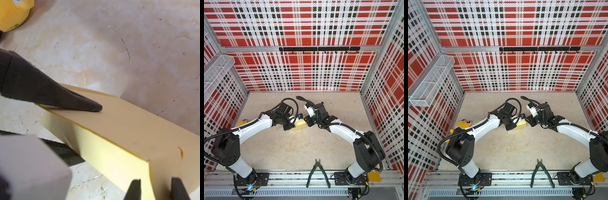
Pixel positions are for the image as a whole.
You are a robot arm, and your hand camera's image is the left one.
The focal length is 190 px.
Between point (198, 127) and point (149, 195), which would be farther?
point (198, 127)

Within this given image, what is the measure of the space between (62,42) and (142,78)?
0.651 ft

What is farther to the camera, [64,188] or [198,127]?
[198,127]

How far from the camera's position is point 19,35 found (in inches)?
19.13

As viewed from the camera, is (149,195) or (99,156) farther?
(99,156)

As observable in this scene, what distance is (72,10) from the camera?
0.421 metres

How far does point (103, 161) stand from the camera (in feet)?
0.420

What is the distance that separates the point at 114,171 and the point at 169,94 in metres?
0.165

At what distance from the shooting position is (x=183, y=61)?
10.00 inches

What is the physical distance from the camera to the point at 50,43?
42.1cm

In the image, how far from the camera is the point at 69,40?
394 mm

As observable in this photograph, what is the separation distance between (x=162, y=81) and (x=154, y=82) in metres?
0.011

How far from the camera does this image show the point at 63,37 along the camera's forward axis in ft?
1.335

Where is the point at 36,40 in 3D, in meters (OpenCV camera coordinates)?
(-0.127, -0.119, 0.446)

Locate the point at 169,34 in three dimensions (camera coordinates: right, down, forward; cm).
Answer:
(11.0, -9.7, 28.0)

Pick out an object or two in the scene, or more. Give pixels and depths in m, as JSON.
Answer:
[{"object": "yellow plush toy", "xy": [2, 7], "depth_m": 0.423}]

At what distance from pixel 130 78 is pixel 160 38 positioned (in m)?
0.078

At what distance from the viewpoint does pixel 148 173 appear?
0.094 m
